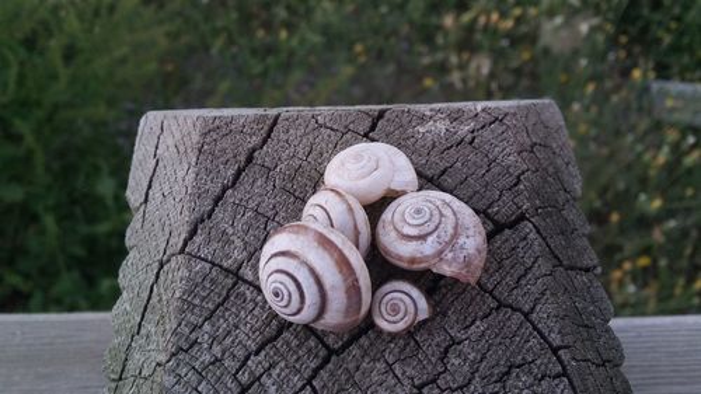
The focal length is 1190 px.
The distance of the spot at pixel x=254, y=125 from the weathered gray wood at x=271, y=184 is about 0.01 m.
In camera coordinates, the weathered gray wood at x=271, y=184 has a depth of 0.21 m.
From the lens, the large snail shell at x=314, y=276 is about 0.19 m away.
